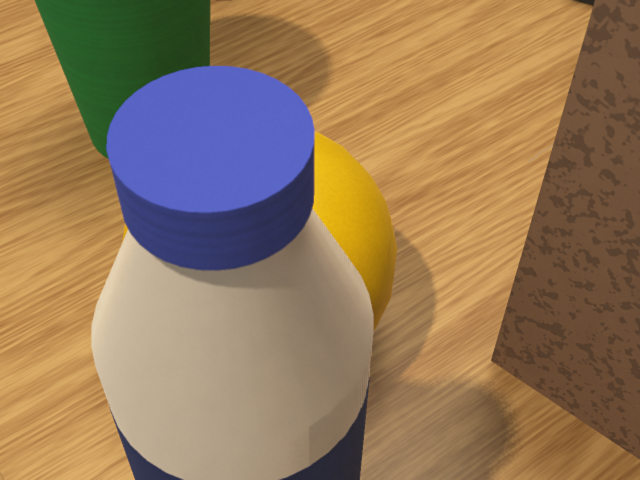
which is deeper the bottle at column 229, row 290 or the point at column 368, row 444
The point at column 368, row 444
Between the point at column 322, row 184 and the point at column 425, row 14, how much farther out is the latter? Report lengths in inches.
6.3 inches
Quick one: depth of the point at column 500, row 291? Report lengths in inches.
12.2 inches
